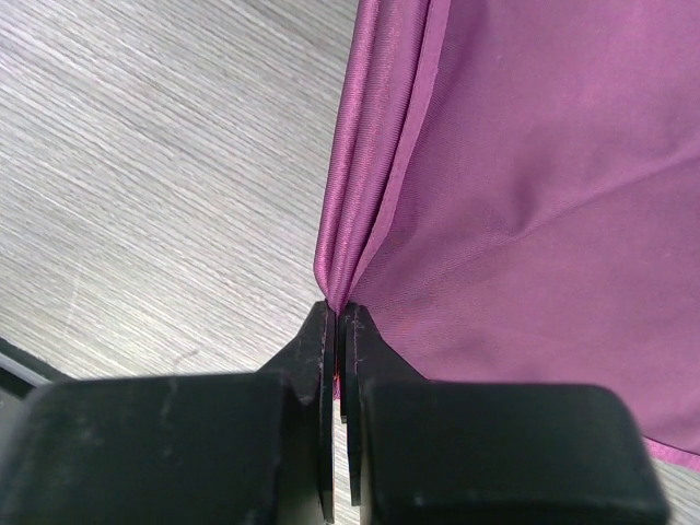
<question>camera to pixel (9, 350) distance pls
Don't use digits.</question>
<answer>twenty-five centimetres</answer>
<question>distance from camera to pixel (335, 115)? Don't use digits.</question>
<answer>seventeen centimetres</answer>
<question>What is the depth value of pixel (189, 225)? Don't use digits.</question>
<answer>twenty centimetres</answer>
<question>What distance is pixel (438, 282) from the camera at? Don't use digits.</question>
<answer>seventeen centimetres</answer>
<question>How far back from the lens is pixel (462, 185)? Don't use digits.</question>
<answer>sixteen centimetres</answer>
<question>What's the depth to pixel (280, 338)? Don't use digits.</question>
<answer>twenty-one centimetres</answer>
